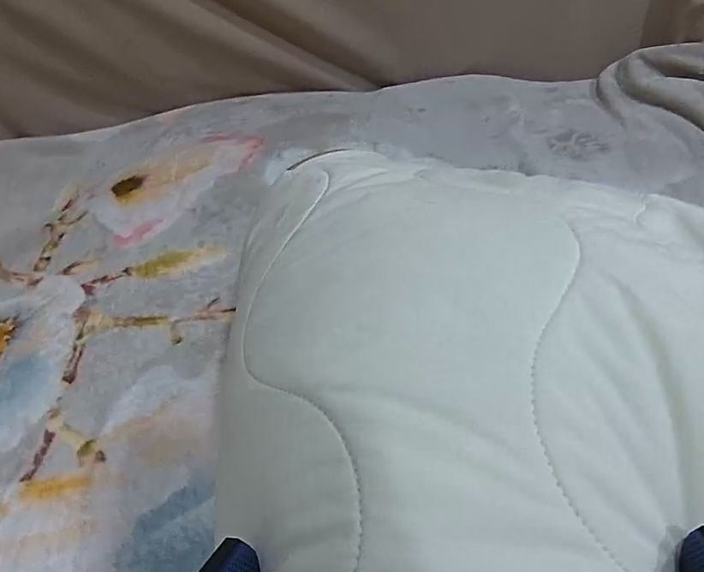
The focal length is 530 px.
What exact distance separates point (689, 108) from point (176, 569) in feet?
2.012

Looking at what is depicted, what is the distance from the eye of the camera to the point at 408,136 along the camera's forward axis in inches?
19.72

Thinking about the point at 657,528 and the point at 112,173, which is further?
the point at 112,173

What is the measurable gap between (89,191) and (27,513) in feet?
1.157

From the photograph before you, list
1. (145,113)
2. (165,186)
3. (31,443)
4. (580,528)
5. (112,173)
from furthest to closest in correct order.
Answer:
(145,113) → (112,173) → (165,186) → (31,443) → (580,528)

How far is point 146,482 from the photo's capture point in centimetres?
22.9

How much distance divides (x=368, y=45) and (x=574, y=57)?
0.259 meters

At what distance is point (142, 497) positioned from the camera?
22.1 cm

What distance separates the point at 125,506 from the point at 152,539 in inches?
1.03

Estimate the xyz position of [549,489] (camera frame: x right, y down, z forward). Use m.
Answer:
(0.043, 0.045, 0.105)

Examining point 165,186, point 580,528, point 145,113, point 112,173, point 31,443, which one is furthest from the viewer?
point 145,113

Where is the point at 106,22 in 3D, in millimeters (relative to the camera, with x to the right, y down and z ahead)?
(-286, -302, 496)

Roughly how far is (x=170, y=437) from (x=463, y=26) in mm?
544

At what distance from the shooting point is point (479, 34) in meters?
0.579

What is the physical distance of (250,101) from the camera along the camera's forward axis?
0.592m

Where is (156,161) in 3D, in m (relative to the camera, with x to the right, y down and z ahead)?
(-0.196, -0.128, 0.492)

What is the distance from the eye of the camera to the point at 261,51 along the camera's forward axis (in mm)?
564

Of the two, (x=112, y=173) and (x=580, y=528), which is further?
(x=112, y=173)

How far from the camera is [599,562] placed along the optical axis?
3.57 inches

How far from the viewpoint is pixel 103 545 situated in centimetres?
19.9

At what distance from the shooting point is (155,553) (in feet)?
0.639

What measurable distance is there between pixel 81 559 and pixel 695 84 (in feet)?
2.232

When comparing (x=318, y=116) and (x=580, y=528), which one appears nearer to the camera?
(x=580, y=528)
